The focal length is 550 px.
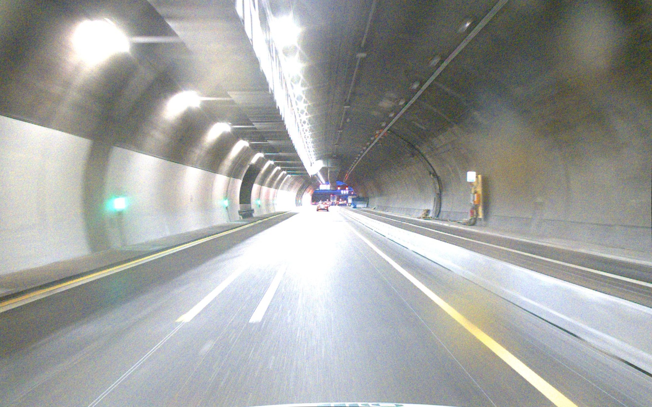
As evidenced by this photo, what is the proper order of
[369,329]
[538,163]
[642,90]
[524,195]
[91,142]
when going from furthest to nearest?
[524,195], [538,163], [642,90], [91,142], [369,329]

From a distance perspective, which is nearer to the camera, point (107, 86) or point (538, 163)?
point (107, 86)

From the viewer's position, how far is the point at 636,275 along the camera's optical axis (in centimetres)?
1177

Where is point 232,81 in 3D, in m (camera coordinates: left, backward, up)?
(3.13, -17.35, 3.59)

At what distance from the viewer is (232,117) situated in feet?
81.7

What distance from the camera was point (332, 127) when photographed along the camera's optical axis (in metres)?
51.4

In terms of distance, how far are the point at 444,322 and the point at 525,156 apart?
21.6 meters

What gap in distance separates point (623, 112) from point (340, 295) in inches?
518

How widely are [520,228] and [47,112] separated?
22512 millimetres

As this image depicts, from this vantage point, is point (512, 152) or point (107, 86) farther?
point (512, 152)

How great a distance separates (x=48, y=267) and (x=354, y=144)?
181 feet

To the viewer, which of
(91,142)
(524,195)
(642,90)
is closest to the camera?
(91,142)

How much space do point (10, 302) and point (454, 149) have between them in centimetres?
3239

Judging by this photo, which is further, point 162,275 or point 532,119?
point 532,119

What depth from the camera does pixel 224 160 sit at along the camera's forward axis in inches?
1306

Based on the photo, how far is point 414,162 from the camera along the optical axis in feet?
173

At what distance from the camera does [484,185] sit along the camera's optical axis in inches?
1358

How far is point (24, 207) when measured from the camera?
11.9 m

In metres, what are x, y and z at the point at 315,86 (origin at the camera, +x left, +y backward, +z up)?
(0.89, -31.76, 6.28)

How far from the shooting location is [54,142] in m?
12.8

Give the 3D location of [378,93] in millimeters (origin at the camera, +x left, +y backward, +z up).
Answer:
(-2969, -34531, 6388)

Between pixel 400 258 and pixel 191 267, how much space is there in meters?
5.66

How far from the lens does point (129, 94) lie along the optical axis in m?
15.6
